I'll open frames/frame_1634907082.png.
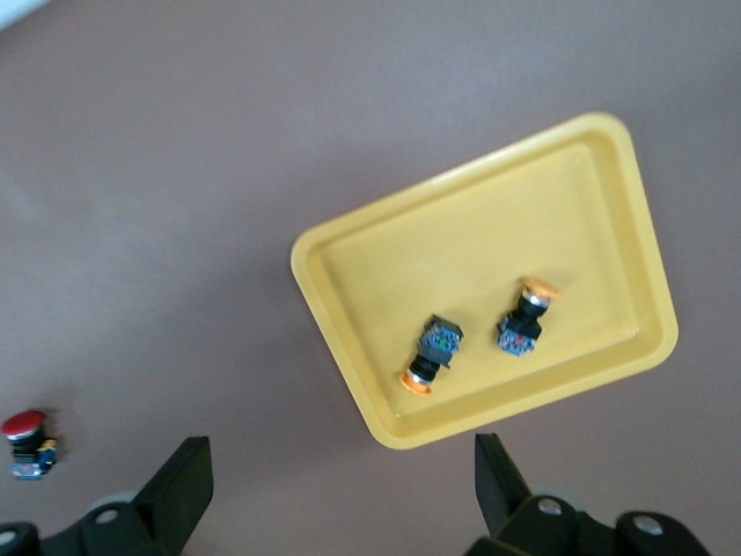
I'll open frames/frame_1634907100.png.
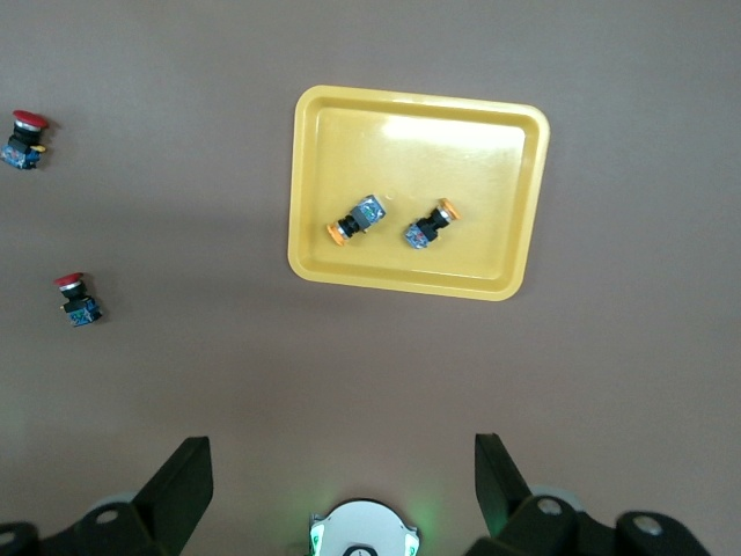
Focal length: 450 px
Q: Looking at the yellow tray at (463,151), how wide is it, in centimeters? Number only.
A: 33.1
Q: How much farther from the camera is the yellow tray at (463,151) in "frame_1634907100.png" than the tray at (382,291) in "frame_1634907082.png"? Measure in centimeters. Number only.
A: 14.0
